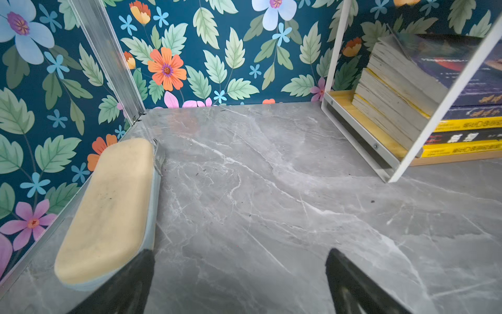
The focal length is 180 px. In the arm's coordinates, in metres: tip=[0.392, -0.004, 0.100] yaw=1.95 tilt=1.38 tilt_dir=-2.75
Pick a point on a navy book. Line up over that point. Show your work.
Navy book: at (441, 54)
Where the gripper would land: (244, 310)
Gap right in the picture ≈ 0.267 m
Gap up in the picture ≈ 0.212 m
Picture right, in the arm's axes = (cos(yaw), sin(yaw)) = (cos(1.95), sin(1.95)) = (-0.370, 0.929)
Picture up, in the arm's axes = (-sin(yaw), cos(yaw)) = (-0.929, -0.370)
Move = gap right * picture right + gap up * picture up = 0.267 * (-0.370, 0.929) + 0.212 * (-0.929, -0.370) = (-0.296, 0.170) m
Goal = tip + move = (0.392, -0.004) + (-0.296, 0.170) = (0.096, 0.166) m
Distance to move = sqrt((-0.296)^2 + 0.170^2) = 0.341 m
Lined up to begin with (within 0.02 m)? 0.341 >= 0.02, so no
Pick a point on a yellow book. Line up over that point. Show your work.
Yellow book: at (434, 148)
Where the gripper would land: (244, 310)
Gap right in the picture ≈ 0.222 m
Gap up in the picture ≈ 0.119 m
Picture right, in the arm's axes = (cos(yaw), sin(yaw)) = (cos(1.95), sin(1.95)) = (-0.370, 0.929)
Picture up, in the arm's axes = (-sin(yaw), cos(yaw)) = (-0.929, -0.370)
Move = gap right * picture right + gap up * picture up = 0.222 * (-0.370, 0.929) + 0.119 * (-0.929, -0.370) = (-0.193, 0.162) m
Goal = tip + move = (0.392, -0.004) + (-0.193, 0.162) = (0.199, 0.158) m
Distance to move = sqrt((-0.193)^2 + 0.162^2) = 0.252 m
Lined up to begin with (within 0.02 m)? 0.252 >= 0.02, so no
